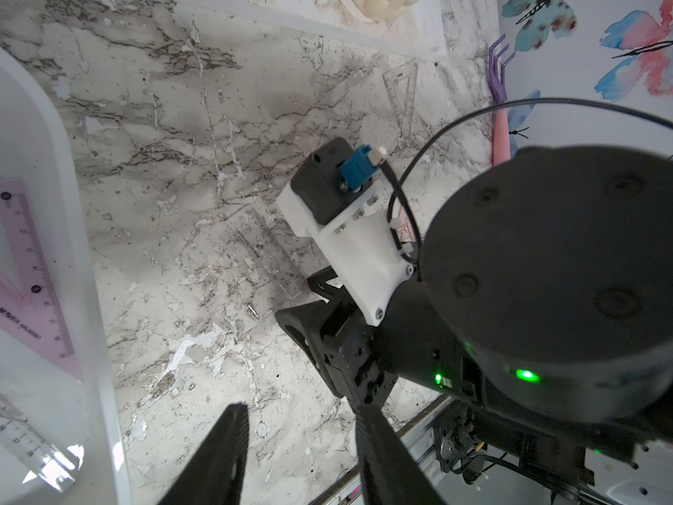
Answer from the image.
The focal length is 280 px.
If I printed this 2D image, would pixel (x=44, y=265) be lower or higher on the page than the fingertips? higher
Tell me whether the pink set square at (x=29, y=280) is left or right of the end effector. left
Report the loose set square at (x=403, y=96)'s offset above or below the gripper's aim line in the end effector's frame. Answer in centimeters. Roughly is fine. 10 centimeters up
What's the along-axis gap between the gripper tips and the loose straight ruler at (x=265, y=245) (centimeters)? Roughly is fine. 17 centimeters
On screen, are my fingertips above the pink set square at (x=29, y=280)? no
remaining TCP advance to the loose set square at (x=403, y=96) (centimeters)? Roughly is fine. 35 centimeters
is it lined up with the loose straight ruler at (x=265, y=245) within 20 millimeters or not no
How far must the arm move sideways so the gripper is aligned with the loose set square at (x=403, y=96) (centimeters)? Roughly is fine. 13 centimeters right
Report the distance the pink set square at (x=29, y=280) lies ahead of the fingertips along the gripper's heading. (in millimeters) 78 millimeters
